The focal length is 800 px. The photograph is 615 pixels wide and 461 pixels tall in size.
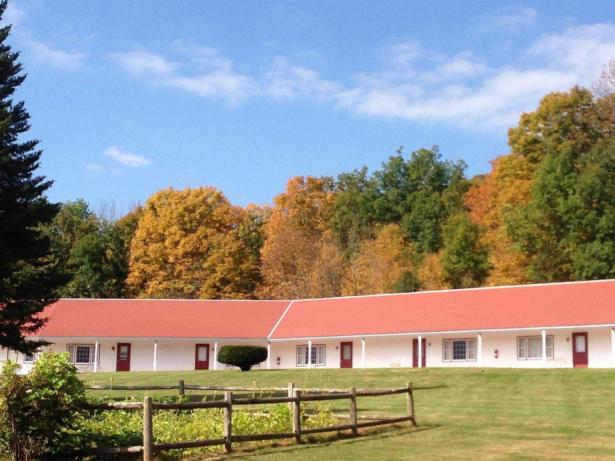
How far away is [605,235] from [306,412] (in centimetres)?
3602

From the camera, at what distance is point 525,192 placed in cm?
5912

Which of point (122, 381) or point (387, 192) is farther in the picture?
point (387, 192)

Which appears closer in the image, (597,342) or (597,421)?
(597,421)

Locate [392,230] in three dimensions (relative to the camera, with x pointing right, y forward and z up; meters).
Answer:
(7.59, 72.06, 0.03)

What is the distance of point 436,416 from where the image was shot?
77.2 feet

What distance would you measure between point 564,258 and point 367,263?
2049 centimetres

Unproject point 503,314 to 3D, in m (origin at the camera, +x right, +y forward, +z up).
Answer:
(10.51, 43.09, -4.49)

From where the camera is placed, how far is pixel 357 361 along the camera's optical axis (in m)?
47.1

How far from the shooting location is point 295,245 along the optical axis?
6844cm

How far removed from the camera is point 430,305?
154 ft

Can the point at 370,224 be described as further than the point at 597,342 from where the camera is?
Yes

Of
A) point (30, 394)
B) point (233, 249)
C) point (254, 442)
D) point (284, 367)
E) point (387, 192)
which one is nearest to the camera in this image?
point (30, 394)

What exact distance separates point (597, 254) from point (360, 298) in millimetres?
15047

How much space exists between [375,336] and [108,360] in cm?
1705

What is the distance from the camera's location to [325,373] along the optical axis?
4091cm

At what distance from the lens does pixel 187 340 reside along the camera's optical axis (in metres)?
49.4

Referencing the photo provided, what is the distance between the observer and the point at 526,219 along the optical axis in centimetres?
5347

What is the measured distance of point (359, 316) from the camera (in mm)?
47719

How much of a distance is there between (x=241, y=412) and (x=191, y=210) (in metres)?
52.6

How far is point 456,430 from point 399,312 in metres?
26.7

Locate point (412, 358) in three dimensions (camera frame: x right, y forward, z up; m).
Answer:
(5.93, 45.53, -7.23)

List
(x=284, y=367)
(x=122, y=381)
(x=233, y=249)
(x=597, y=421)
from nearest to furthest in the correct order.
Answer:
(x=597, y=421) < (x=122, y=381) < (x=284, y=367) < (x=233, y=249)
